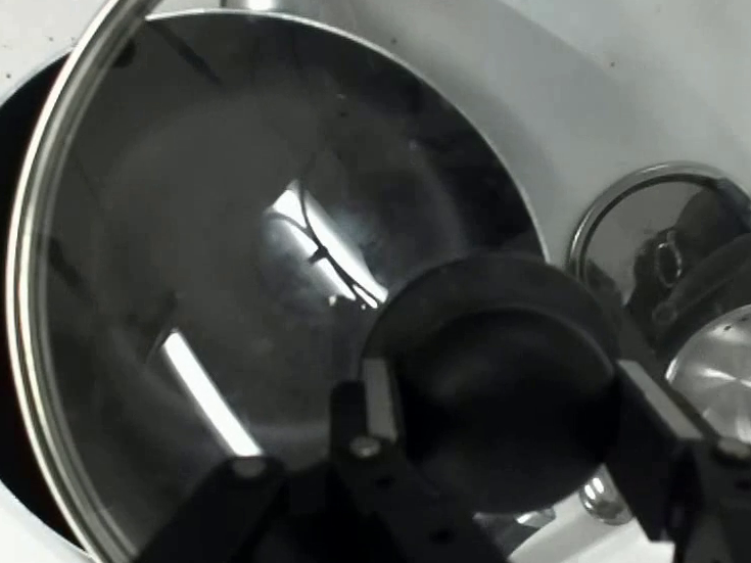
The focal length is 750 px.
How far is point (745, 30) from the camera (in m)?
0.35
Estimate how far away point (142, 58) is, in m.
0.21
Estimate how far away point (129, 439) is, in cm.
22.3
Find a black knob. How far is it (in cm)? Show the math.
Pixel: (511, 405)
Edges: (465, 258), (539, 509)
Span in the image = √((539 - 465)² + (509 - 258)²) = 262 px
Real span ≈ 5.6 cm
Distance from the camera = focal length · real span / span in the image = 750 · 5.6 / 262 = 16.0 cm
